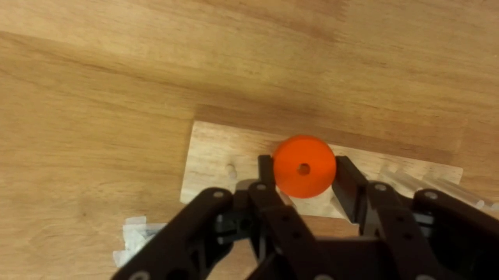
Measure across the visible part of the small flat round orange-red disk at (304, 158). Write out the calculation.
True span ≈ 3.5 cm
Endpoints: (303, 135), (306, 198)
Apparent span = √((306 − 303)² + (198 − 135)²) = 63 px
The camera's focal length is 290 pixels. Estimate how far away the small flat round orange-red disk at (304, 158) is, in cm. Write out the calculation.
Distance = focal length × true span ÷ apparent span = 290 × 3.5 ÷ 63 = 16.1 cm
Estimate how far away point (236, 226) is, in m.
0.118
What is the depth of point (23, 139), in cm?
15.8
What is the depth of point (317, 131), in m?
0.198
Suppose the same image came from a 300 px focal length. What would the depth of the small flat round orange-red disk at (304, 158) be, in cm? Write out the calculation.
Distance = focal length × true span ÷ apparent span = 300 × 3.5 ÷ 63 = 16.7 cm
